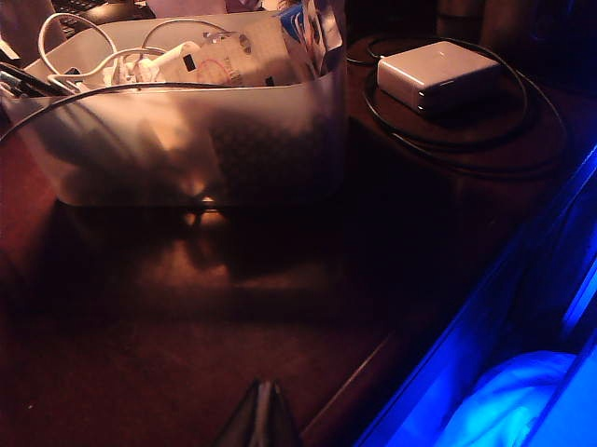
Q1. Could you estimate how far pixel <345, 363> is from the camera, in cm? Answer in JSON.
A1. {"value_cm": 19.9}

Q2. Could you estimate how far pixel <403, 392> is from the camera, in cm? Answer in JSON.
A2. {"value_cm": 19.7}

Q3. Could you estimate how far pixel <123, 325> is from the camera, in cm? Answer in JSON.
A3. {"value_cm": 22.7}

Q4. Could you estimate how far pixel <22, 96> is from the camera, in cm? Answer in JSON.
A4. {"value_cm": 26.2}

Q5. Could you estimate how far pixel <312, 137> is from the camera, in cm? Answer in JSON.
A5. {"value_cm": 25.3}

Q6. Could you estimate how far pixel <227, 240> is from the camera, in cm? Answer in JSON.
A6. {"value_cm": 27.0}

